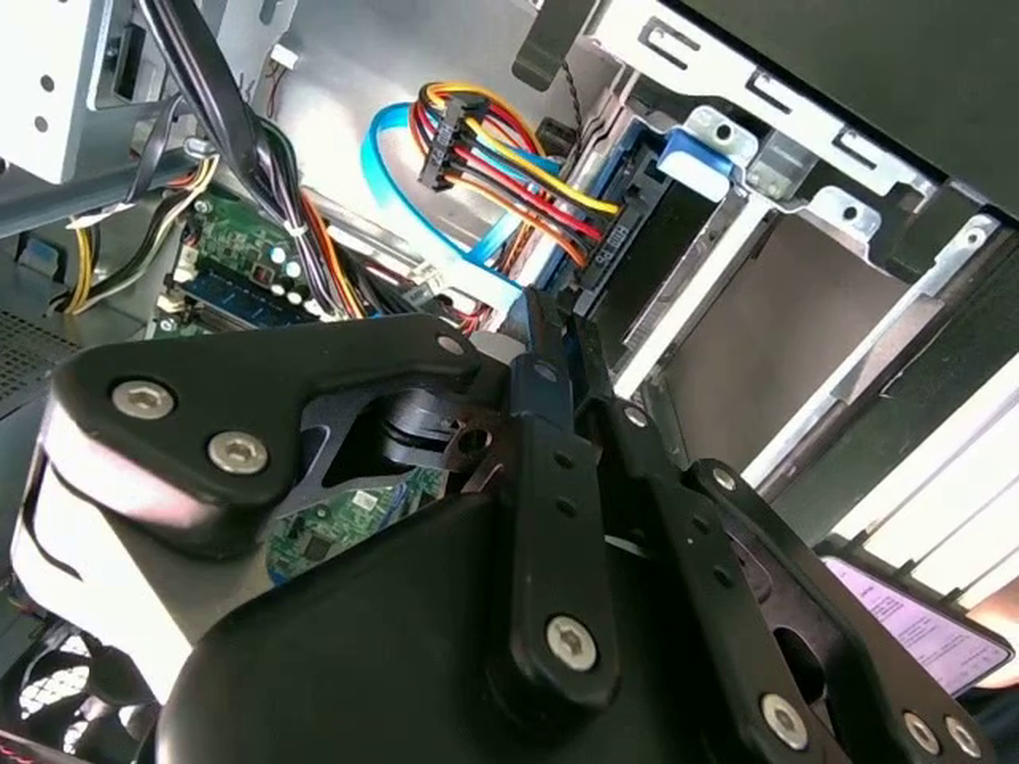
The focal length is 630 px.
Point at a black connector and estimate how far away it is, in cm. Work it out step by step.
Position in the image: (462, 107)
Opposite edges: (428, 186), (471, 96)
Apparent span = √((471 − 428)² + (186 − 96)²) = 100 px
Real span ≈ 2.4 cm
Depth = focal length × real span / apparent span = 630 × 2.4 / 100 = 15.1 cm
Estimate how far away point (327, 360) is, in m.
0.093
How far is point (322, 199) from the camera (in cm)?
31.6
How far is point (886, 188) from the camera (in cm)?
13.3
